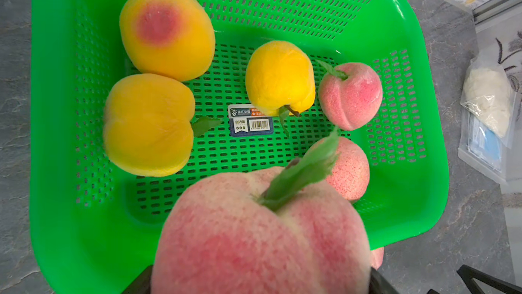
(1) If someone who confuses left with right were asked to point at the object on the left here, which would they point at, the pink-red toy peach seen at (x=351, y=87) or the frontmost yellow peach seen at (x=167, y=30)?
Solution: The pink-red toy peach
(2) Which of the pink-red toy peach seen at (x=351, y=87) or the frontmost yellow peach seen at (x=167, y=30) would a right-to-left scan of the image pass over second?
Solution: The frontmost yellow peach
(3) Would the camera flash's light be weaker by the time it reached the frontmost yellow peach seen at (x=167, y=30) than at the pink-red toy peach seen at (x=351, y=87)?
Solution: No
